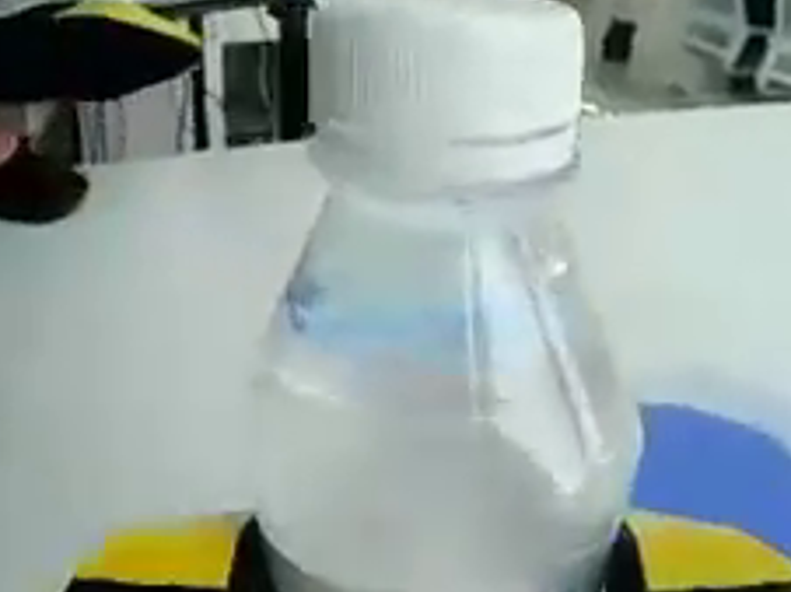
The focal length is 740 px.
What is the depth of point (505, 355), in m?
0.080
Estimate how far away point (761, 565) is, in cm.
8.2
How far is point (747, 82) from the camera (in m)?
2.949
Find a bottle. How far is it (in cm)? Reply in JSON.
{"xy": [446, 415], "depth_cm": 7.9}
